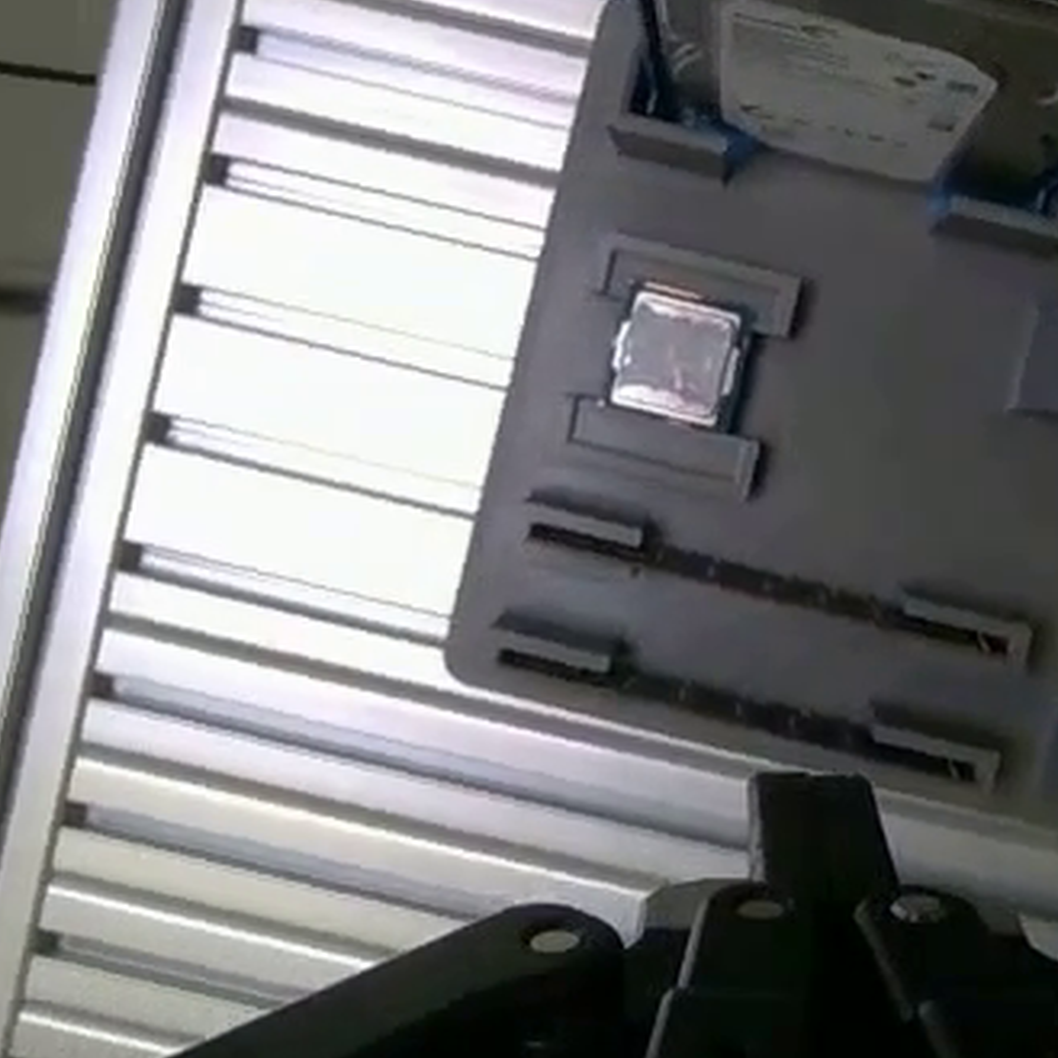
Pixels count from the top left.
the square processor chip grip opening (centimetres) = 3.5
